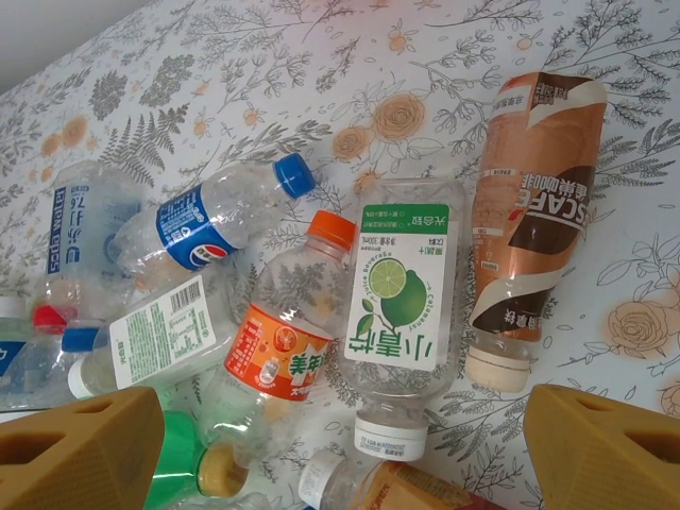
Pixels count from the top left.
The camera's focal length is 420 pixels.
In relation to the brown coffee bottle at 531,213, is the lime-label bottle at 404,308 right or left in the image?
(A) right
(B) left
-> (B) left
Which way does the brown coffee bottle at 531,213 have to go in the picture to reach the lime-label bottle at 404,308? Up or down?
(A) down
(B) up
-> (A) down
